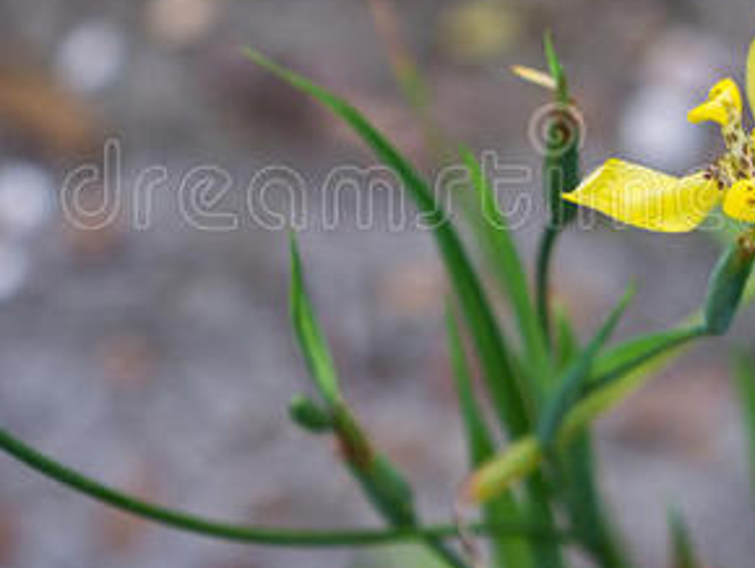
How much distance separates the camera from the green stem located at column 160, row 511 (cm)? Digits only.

26

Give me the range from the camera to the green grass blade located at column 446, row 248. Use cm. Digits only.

28

